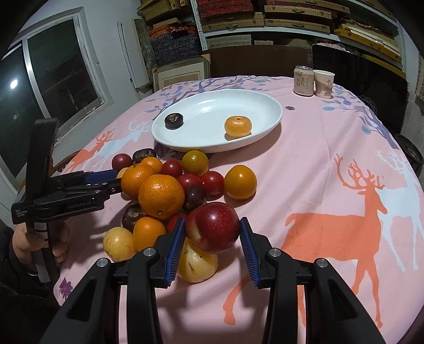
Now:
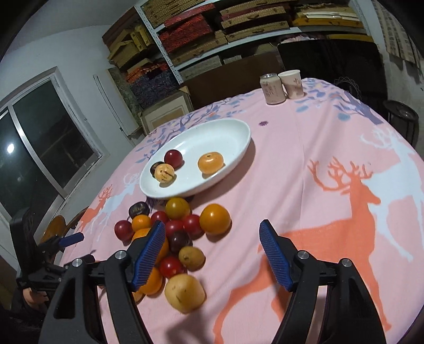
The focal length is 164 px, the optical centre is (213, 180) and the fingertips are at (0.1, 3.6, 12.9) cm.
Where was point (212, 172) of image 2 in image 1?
[237, 136]
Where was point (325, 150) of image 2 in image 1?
[348, 151]
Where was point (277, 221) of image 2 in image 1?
[304, 199]
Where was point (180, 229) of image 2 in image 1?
[198, 184]
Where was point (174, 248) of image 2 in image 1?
[190, 204]
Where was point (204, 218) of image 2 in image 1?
[230, 178]
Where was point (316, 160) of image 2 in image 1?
[341, 156]
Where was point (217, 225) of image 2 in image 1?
[245, 189]
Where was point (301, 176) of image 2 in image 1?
[328, 165]
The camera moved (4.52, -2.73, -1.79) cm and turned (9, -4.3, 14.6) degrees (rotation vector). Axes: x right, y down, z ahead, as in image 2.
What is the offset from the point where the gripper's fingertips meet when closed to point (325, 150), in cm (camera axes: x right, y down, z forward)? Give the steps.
Match in image 1: (348, 151)
Lens distortion: too large to triangulate
Depth by eye ≈ 20.3 cm
Right of the camera ≈ 17.1 cm
Down from the camera ≈ -4.5 cm
Offset = (right, down, depth) − fingertips = (17.1, -4.5, 20.3) − (0.1, 3.6, 12.9) = (17.0, -8.1, 7.4) cm
Between the fingers? no
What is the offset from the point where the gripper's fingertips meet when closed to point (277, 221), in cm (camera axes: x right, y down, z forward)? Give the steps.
Match in image 1: (304, 199)
Lens distortion: too large to triangulate
Depth by eye ≈ 16.5 cm
Right of the camera ≈ 7.0 cm
Down from the camera ≈ 4.5 cm
Offset = (right, down, depth) − fingertips = (7.0, 4.5, 16.5) − (0.1, 3.6, 12.9) = (6.9, 0.9, 3.6) cm
Between the fingers? no
